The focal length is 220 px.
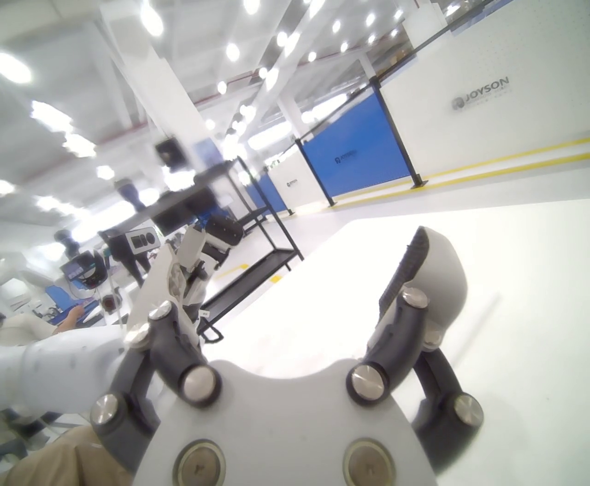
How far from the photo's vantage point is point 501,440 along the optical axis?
153 millimetres

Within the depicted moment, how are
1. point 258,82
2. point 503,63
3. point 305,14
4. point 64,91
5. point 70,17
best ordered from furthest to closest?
point 258,82
point 305,14
point 64,91
point 70,17
point 503,63

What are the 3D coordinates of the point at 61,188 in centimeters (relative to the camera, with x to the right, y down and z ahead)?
(-436.0, -89.0, 392.0)

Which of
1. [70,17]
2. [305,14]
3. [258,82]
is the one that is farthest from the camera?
[258,82]

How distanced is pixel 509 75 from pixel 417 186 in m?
1.11

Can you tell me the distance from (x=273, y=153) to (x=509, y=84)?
4514mm

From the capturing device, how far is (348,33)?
430.4 centimetres

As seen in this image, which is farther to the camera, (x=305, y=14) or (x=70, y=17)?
(x=305, y=14)

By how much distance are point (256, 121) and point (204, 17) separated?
2427 millimetres

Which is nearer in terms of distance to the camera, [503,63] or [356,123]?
[503,63]

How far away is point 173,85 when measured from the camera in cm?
227.9

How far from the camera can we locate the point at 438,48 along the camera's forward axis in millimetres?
1556

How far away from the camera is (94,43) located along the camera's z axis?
226.2 centimetres

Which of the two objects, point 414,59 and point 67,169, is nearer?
point 414,59

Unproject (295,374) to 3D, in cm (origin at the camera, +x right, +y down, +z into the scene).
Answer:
(0.5, 20.7, 32.5)

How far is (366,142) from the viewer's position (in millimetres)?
2538

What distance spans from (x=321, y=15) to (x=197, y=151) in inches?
125.22

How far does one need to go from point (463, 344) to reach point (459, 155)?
2294 mm

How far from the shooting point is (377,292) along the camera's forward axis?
387 mm

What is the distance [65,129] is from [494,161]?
538.1cm

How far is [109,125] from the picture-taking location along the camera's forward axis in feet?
11.84

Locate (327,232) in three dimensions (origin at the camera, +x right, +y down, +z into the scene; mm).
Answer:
(419, -30, 2677)

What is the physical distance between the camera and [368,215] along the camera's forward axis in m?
2.42
